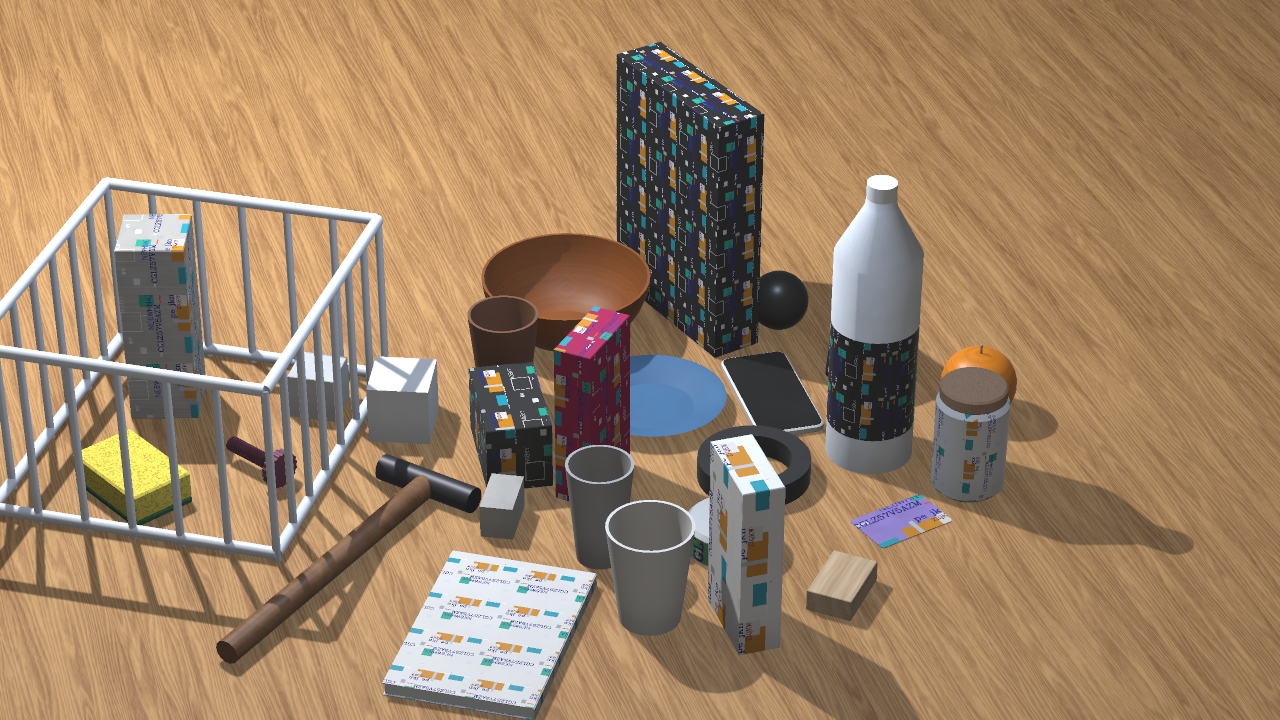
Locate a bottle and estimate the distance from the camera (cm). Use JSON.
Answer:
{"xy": [874, 336], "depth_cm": 300.2}

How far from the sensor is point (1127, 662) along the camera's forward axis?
9.300 feet

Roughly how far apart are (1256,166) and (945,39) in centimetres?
47.3

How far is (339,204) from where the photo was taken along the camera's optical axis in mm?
3546

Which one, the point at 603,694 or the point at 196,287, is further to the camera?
the point at 196,287

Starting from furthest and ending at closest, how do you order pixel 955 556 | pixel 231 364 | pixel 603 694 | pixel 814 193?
pixel 814 193
pixel 231 364
pixel 955 556
pixel 603 694

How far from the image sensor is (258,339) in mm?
3300

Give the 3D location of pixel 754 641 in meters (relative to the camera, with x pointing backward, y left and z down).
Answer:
(-2.838, -0.106, 0.260)

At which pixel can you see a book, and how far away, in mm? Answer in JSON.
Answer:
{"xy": [491, 635], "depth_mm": 2843}

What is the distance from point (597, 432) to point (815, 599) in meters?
0.283

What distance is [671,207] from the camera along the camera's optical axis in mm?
3254

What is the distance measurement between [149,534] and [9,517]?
15.1 centimetres

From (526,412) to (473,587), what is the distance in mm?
223

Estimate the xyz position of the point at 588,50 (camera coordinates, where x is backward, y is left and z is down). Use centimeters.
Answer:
(-387.7, 6.5, -39.0)

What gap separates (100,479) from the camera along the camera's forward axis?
302.6cm

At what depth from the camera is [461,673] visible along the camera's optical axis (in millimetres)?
2795

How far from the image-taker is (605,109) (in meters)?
3.744

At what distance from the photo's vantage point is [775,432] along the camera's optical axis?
122.42 inches

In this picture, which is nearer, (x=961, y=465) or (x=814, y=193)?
(x=961, y=465)
